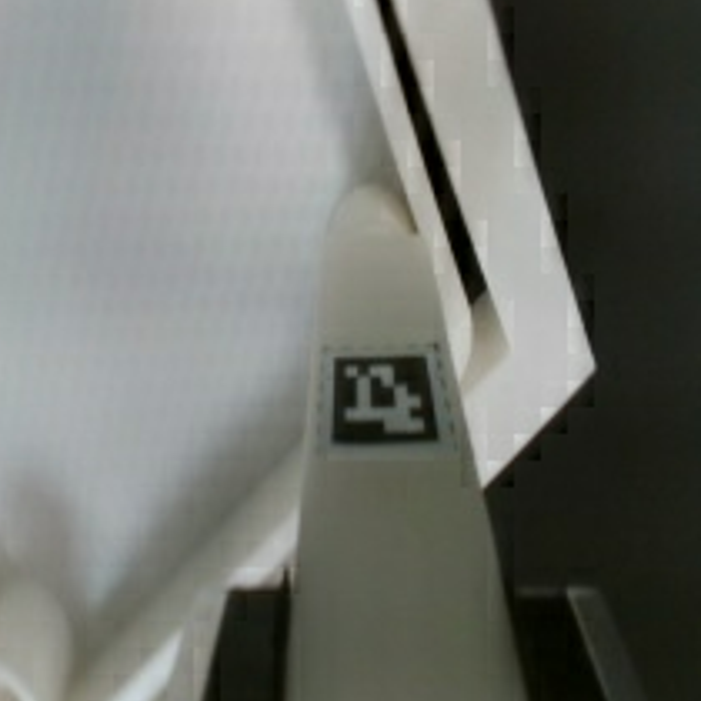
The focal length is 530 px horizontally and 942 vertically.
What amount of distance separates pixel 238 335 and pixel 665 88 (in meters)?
0.153

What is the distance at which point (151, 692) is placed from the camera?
0.652ft

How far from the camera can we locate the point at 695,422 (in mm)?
203

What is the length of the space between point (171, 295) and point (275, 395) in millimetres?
42

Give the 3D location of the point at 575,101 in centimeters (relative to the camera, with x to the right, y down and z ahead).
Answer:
(7.4, -4.6, 17.3)

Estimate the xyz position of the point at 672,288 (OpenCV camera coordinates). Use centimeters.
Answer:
(11.7, -1.3, 19.0)

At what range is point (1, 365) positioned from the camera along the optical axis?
192 mm

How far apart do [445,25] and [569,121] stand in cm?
5.9

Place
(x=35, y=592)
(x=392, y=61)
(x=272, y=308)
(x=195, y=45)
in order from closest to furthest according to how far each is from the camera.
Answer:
(x=392, y=61) < (x=195, y=45) < (x=272, y=308) < (x=35, y=592)

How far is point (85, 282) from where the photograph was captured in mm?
185

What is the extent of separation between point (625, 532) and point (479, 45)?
0.455ft

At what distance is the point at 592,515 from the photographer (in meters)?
0.212

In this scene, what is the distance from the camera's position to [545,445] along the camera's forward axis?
0.204m

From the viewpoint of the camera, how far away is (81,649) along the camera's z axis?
222 mm

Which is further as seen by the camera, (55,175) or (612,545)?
(612,545)

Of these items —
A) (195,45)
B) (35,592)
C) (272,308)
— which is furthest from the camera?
(35,592)

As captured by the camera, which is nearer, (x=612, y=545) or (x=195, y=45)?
(x=195, y=45)

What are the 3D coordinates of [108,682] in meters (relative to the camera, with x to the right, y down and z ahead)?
(-0.094, 0.073, 0.208)

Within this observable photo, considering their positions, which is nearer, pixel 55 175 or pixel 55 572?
pixel 55 175

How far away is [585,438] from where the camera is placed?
0.204m

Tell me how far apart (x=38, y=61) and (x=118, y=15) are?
28 mm

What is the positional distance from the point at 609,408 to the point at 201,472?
0.157 m

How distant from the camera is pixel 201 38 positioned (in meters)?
0.167
